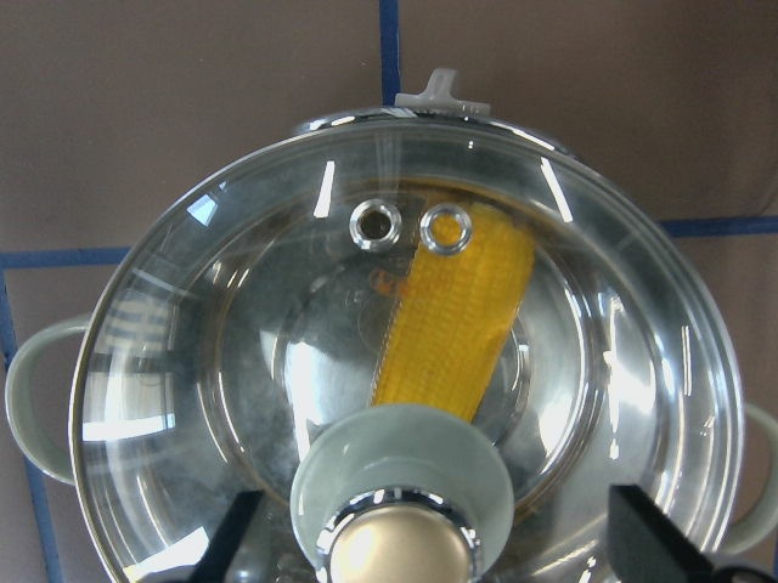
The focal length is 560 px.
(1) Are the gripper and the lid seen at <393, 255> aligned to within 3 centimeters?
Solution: no
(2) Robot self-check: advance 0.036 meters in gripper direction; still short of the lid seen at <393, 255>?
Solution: yes
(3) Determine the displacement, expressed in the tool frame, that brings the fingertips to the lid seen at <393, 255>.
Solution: 1.2 centimeters left, 6.6 centimeters up, 8.8 centimeters forward
